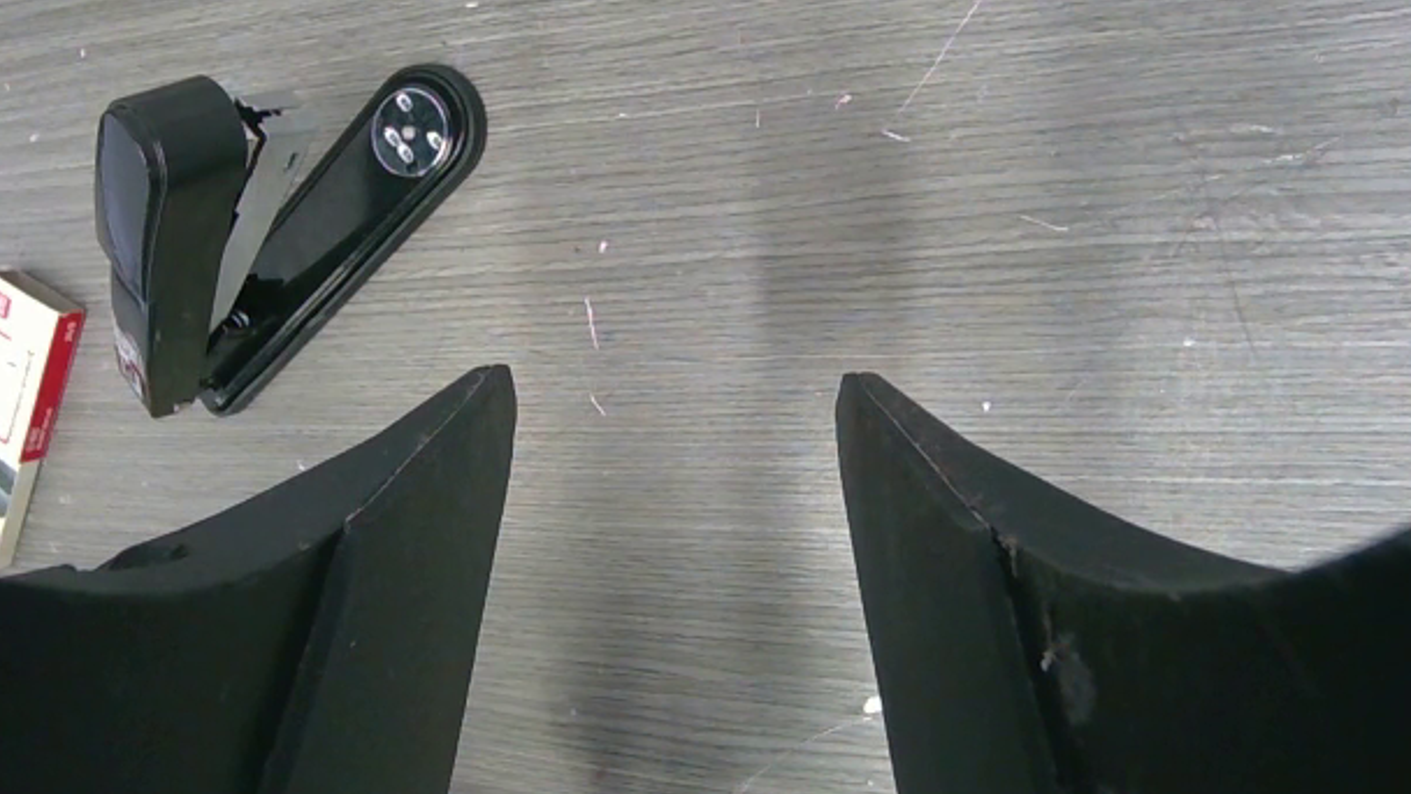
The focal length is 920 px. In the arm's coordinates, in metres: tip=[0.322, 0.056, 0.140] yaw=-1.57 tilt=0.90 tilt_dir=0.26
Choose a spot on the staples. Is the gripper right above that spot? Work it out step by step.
Staples: pixel (8, 388)
Spot straight below the gripper: (811, 334)
Error right in the image ≈ -0.320 m
Error up in the image ≈ -0.029 m
Image right, in the arm's axes = (cos(yaw), sin(yaw)) = (cos(-1.57), sin(-1.57)) = (0.001, -1.000)
Image up, in the arm's axes = (-sin(yaw), cos(yaw)) = (1.000, 0.001)
Move = error right · image right + error up · image up = -0.320 · (0.001, -1.000) + (-0.029) · (1.000, 0.001) = (-0.029, 0.320) m
Target = tip + move = (0.322, 0.056) + (-0.029, 0.320) = (0.293, 0.376) m
Length of the move = √((-0.029)² + 0.320²) = 0.321 m
Lined up (within 0.02 m)? 0.321 ≥ 0.02, so no
